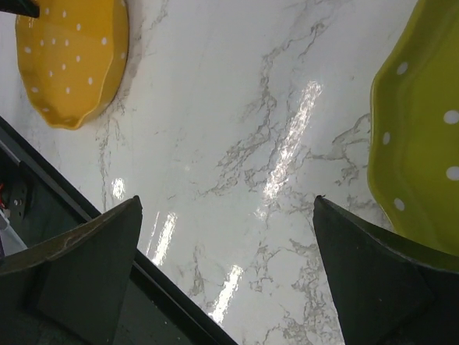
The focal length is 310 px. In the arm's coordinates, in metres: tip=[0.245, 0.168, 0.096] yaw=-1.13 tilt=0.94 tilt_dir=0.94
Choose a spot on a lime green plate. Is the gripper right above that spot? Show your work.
Lime green plate: at (427, 131)
Going straight down, the gripper lands at: (289, 185)
Offset right in the picture ≈ 0.081 m
Offset up in the picture ≈ 0.037 m
Picture right, in the arm's axes = (cos(yaw), sin(yaw)) = (cos(-1.13), sin(-1.13)) = (0.427, -0.904)
Picture up, in the arm's axes = (-sin(yaw), cos(yaw)) = (0.904, 0.427)
Move = offset right × picture right + offset up × picture up = 0.081 × (0.427, -0.904) + 0.037 × (0.904, 0.427) = (0.068, -0.057) m
Goal = tip + move = (0.245, 0.168) + (0.068, -0.057) = (0.313, 0.111) m
Length of the move = √(0.068² + (-0.057)²) = 0.089 m
Lined up (within 0.02 m)? 0.089 ≥ 0.02, so no
